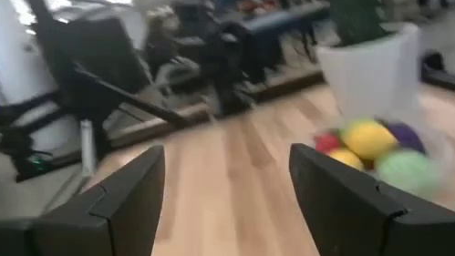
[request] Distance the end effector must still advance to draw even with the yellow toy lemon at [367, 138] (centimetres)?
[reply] 20.9
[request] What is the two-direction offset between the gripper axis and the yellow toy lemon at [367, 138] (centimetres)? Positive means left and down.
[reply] [-18.2, 10.0]
